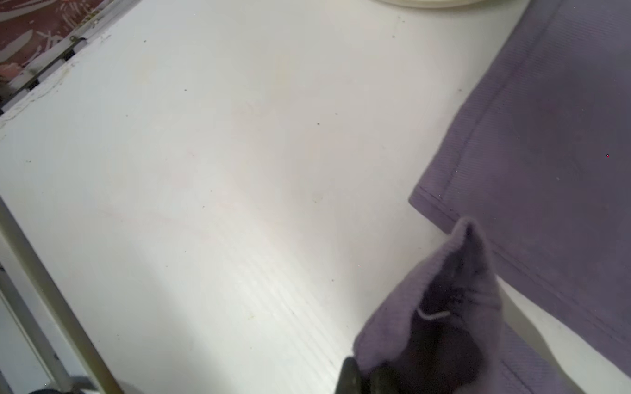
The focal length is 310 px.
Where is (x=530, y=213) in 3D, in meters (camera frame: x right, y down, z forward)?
(0.112, 0.008, 0.147)

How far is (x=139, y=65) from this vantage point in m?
0.20

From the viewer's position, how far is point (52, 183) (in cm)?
20.6

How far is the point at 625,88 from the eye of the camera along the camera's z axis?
14.2cm

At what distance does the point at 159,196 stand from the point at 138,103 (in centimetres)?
5.4

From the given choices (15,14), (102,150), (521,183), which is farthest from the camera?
(15,14)

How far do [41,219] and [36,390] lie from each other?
86 mm

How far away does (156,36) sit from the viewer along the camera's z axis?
0.20 meters

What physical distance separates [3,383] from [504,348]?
0.886 feet

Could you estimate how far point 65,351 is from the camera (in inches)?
7.57

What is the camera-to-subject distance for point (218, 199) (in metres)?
0.18

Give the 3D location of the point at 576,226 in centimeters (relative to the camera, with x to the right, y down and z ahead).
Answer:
(13.5, 1.5, 14.2)

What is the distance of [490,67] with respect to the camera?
0.15m

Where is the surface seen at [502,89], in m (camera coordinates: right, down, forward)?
(0.100, -0.054, 0.153)

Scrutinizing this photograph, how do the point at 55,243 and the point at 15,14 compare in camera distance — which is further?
the point at 15,14

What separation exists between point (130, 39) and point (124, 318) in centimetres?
15.2

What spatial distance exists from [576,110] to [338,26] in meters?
0.14

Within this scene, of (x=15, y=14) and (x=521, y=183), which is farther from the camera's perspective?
(x=15, y=14)

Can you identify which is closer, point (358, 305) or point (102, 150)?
point (358, 305)

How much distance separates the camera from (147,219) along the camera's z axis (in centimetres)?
19.2

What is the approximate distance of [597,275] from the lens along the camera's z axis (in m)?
0.14

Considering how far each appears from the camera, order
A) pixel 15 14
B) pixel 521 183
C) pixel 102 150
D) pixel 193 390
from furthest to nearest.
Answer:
1. pixel 15 14
2. pixel 102 150
3. pixel 193 390
4. pixel 521 183

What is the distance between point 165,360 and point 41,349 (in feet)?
0.23
